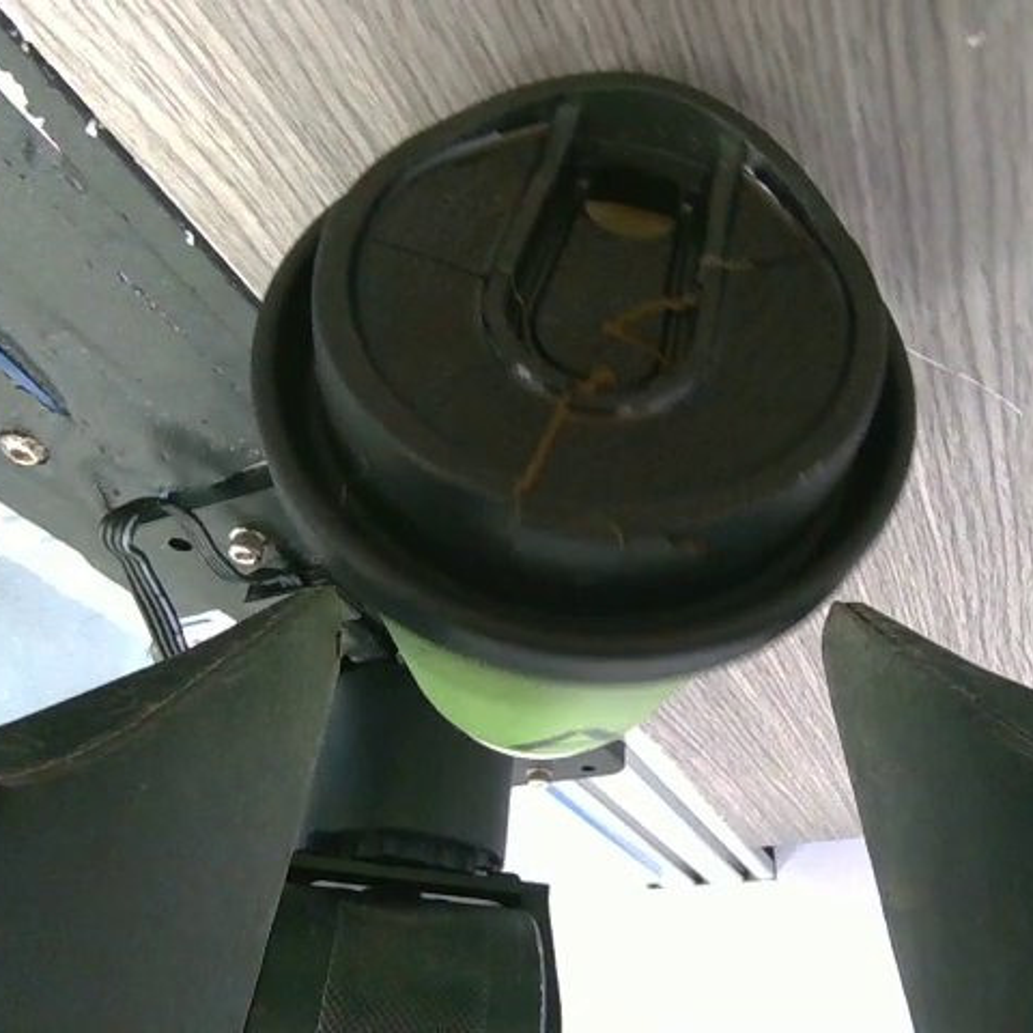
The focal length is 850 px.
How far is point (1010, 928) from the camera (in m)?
0.083
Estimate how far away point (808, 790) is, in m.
0.379
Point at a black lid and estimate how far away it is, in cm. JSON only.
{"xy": [605, 343], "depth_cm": 10.6}
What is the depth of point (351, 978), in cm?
18.1
